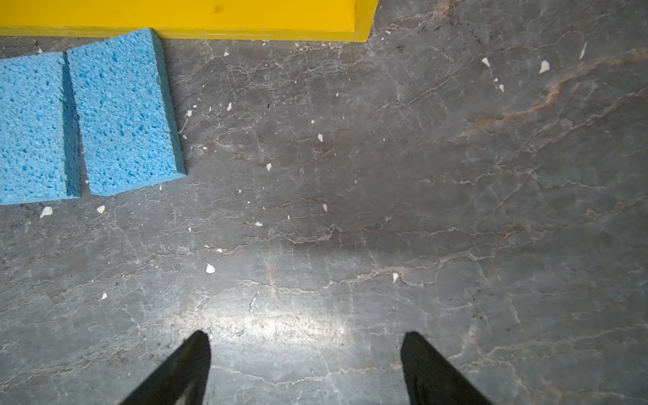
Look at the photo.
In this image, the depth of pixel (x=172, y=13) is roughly 20.2 centimeters.
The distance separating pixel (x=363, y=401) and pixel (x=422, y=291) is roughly 9.7 centimeters.
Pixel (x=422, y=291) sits 20.6 centimeters from the camera.
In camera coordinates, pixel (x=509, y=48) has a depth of 21.9 centimeters.
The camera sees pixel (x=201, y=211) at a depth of 20.5 centimeters.
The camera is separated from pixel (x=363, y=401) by 20.0 centimeters.
